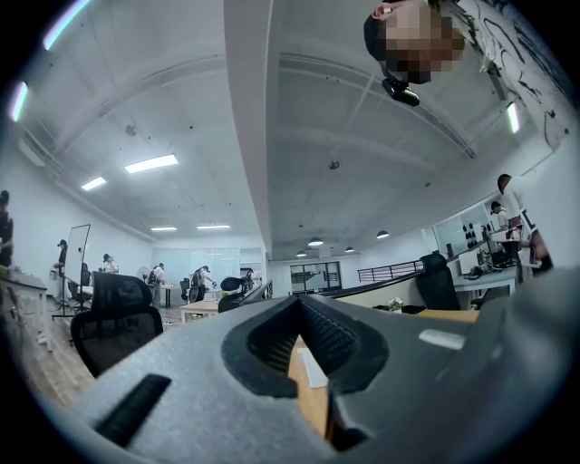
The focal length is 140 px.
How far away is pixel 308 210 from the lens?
4.912m

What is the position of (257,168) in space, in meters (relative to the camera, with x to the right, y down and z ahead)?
(-0.355, -0.593, 1.224)

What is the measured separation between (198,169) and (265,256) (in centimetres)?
377.3

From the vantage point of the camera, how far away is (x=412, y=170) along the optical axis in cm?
312.0

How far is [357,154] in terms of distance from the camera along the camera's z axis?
2745 millimetres

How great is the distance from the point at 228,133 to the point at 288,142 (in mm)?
1188

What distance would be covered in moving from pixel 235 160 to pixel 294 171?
142.1 cm

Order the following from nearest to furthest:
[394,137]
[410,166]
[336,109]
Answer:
[336,109] → [394,137] → [410,166]

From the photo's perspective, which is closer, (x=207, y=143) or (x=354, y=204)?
(x=207, y=143)

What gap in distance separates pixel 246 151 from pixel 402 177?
4505 mm

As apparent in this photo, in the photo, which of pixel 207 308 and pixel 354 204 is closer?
pixel 207 308

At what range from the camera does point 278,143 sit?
2.405 m

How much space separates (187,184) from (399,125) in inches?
210.48

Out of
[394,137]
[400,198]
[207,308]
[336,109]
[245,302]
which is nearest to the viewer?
[245,302]

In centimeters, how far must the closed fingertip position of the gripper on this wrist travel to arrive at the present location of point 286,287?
707.0

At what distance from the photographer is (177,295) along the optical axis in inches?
151.53

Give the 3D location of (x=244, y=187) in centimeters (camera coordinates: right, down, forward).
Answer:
(-147.7, -124.7, 376.7)

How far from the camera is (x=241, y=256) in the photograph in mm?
5139

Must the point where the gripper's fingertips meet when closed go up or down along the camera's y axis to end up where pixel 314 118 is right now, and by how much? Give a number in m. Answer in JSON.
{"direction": "up", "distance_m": 1.986}

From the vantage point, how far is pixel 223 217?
5.123 meters

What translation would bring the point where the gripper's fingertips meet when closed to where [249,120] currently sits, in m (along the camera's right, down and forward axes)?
(-0.315, -0.800, 0.649)

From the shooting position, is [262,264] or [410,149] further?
[262,264]

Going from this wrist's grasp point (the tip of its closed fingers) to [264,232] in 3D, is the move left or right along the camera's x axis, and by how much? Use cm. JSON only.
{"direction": "left", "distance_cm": 70.0}

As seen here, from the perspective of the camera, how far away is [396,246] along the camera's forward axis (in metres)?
5.389

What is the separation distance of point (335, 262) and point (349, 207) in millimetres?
3718

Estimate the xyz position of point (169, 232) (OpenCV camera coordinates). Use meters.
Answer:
(-5.307, 0.117, 4.579)

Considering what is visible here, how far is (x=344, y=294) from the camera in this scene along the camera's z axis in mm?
833
